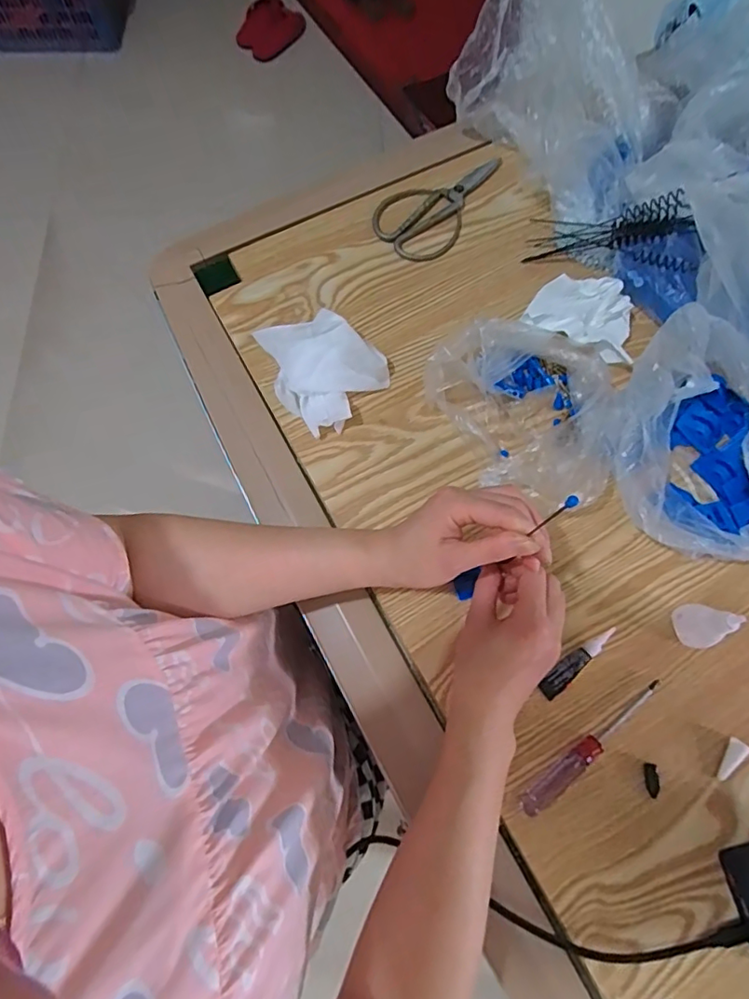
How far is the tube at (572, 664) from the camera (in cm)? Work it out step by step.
Edges: (614, 627), (545, 698)
Actual span ~ 8.4 cm
Span in the image = sqrt((614 - 545)**2 + (698 - 627)**2) = 99 px
Focal length ~ 530 px
Depth = focal length * actual span / span in the image = 530 * 8.4 / 99 = 45.0 cm
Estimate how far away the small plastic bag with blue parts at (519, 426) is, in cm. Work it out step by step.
Edges: (542, 329), (543, 508)
Actual span ~ 16.6 cm
Span in the image = sqrt((543 - 542)**2 + (508 - 329)**2) = 179 px
Depth = focal length * actual span / span in the image = 530 * 16.6 / 179 = 49.2 cm
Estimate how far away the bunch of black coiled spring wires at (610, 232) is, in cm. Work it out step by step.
Edges: (522, 262), (691, 214)
Actual span ~ 18.8 cm
Span in the image = sqrt((691 - 522)**2 + (262 - 214)**2) = 176 px
Depth = focal length * actual span / span in the image = 530 * 18.8 / 176 = 56.6 cm
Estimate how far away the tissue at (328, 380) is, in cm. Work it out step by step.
Edges: (254, 332), (343, 428)
Actual span ~ 12.8 cm
Span in the image = sqrt((343 - 254)**2 + (428 - 332)**2) = 131 px
Depth = focal length * actual span / span in the image = 530 * 12.8 / 131 = 51.8 cm
